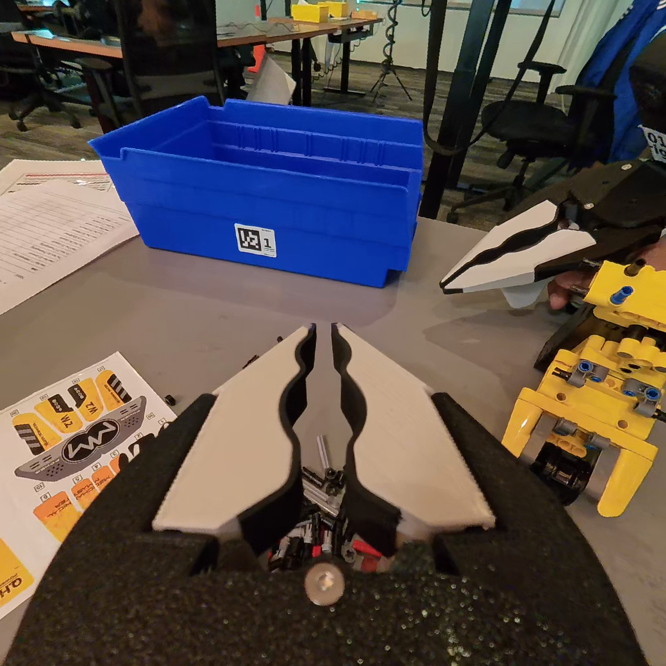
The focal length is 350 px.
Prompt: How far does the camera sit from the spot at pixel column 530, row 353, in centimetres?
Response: 30.0 cm

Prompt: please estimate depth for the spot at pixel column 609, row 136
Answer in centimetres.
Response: 168.1 cm

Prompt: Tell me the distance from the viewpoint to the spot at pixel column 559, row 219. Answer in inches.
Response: 11.6 in

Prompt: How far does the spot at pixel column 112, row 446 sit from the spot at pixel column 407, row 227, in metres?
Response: 0.271 m

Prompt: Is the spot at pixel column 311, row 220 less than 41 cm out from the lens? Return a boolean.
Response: true

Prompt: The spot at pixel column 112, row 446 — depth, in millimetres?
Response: 212 mm

